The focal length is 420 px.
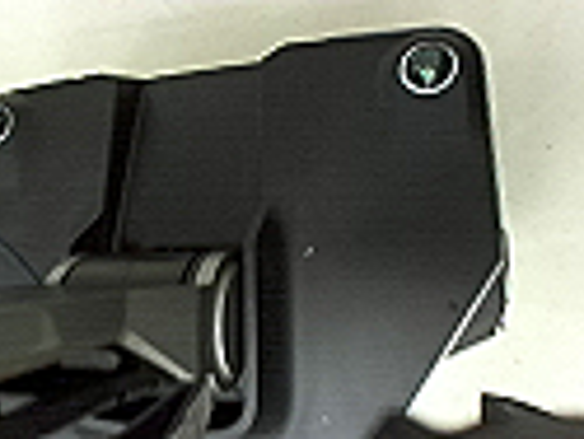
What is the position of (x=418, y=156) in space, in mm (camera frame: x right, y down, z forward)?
(122, -61, 412)

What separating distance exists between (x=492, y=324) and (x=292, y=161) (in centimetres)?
24.3

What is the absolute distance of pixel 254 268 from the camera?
0.377 meters

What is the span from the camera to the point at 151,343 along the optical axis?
286 mm

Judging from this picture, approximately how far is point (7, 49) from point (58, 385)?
909mm

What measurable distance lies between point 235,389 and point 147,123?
0.350 meters

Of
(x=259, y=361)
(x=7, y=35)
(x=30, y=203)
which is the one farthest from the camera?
(x=7, y=35)

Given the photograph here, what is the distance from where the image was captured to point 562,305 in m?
0.618

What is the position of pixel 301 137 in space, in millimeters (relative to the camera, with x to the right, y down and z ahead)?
(10, -84, 434)

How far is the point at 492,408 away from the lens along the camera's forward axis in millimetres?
133

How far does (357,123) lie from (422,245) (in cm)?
13.6

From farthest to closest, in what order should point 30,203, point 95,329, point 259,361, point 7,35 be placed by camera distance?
point 7,35 > point 30,203 > point 259,361 > point 95,329

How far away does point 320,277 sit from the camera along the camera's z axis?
0.404 m

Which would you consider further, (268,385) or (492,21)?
(492,21)

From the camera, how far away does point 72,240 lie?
18.98 inches

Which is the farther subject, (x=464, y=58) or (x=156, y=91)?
(x=156, y=91)

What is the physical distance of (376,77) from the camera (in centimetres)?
43.0

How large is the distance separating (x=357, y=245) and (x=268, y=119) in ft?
0.530

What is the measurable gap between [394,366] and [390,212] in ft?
0.464

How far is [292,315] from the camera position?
0.401 metres

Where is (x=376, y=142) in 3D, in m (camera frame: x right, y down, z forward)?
(0.083, -0.077, 0.421)

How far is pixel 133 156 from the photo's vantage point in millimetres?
526

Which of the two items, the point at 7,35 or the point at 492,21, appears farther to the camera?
the point at 7,35
